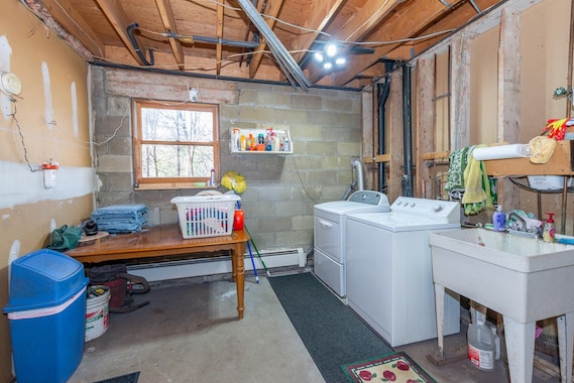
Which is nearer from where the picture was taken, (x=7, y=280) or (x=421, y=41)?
(x=7, y=280)

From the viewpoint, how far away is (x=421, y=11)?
2106 millimetres

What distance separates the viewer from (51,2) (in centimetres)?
197

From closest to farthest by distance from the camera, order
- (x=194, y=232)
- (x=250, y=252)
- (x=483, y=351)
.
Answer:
(x=483, y=351) → (x=194, y=232) → (x=250, y=252)

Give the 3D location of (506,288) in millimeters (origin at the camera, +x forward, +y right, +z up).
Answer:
(1354, 1099, -485)

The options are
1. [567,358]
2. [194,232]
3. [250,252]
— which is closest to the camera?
[567,358]

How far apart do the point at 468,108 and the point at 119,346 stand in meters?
3.36

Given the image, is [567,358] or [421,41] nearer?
[567,358]

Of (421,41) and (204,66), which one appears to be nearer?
(421,41)

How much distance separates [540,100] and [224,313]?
295 cm

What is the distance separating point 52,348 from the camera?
1.62 metres

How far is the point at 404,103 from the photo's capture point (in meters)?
2.86

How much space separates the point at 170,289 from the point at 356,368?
2.16 m

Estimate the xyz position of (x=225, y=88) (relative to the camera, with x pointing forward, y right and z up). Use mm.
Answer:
(3177, -726, 1223)

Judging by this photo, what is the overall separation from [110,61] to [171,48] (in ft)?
2.31

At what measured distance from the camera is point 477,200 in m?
1.94

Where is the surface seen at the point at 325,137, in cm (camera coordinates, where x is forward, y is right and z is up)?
(357, 51, 72)

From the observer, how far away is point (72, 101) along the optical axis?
245cm

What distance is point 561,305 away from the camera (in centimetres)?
139

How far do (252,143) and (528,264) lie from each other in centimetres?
257

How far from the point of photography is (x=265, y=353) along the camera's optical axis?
6.43 feet

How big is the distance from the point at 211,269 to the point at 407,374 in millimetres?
2206

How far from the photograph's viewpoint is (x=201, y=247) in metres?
2.17
